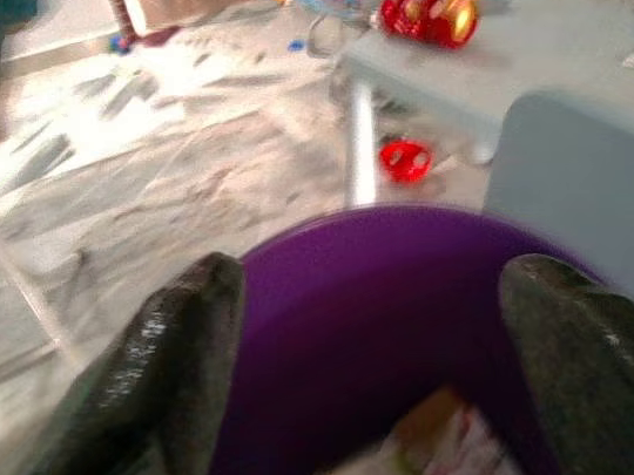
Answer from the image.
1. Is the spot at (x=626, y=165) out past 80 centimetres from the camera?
nope
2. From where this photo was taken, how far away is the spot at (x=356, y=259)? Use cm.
36.1 centimetres
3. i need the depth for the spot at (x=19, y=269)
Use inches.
33.7 inches
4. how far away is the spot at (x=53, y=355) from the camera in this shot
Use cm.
105.2 centimetres
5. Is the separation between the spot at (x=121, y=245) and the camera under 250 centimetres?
yep
